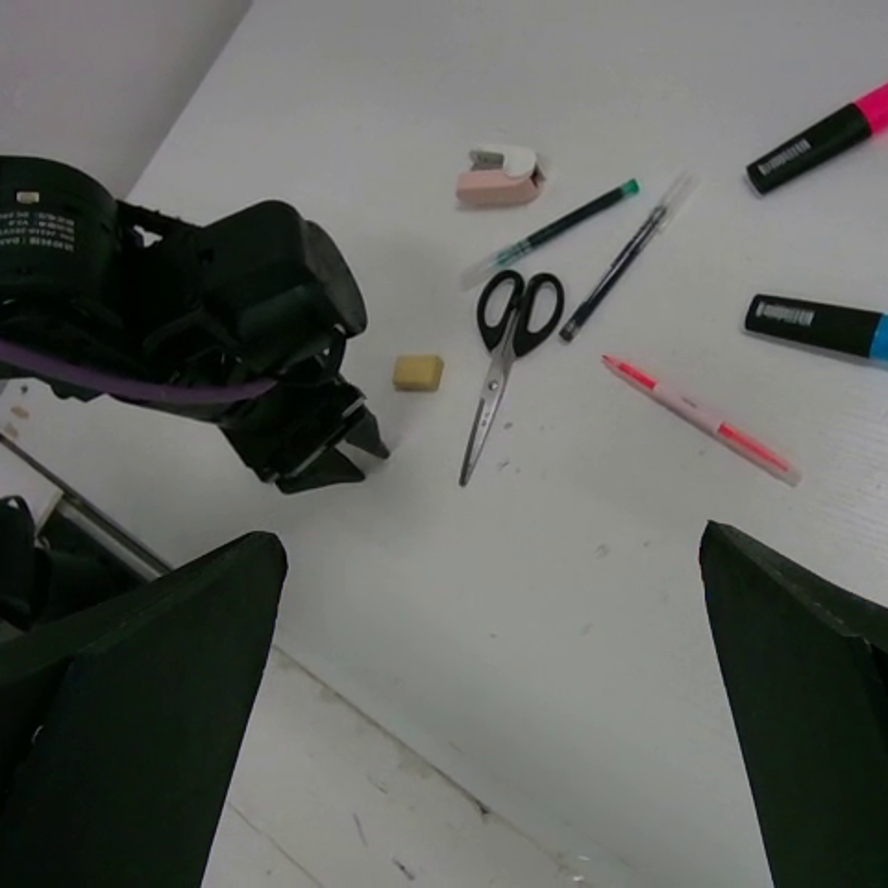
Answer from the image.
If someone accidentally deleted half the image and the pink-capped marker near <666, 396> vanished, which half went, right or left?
Right
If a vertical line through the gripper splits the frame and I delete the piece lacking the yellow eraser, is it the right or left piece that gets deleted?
Right
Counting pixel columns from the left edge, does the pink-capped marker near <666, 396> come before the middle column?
No
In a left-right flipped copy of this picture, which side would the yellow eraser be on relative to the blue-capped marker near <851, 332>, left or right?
Right
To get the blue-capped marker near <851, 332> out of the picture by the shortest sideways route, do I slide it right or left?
Right
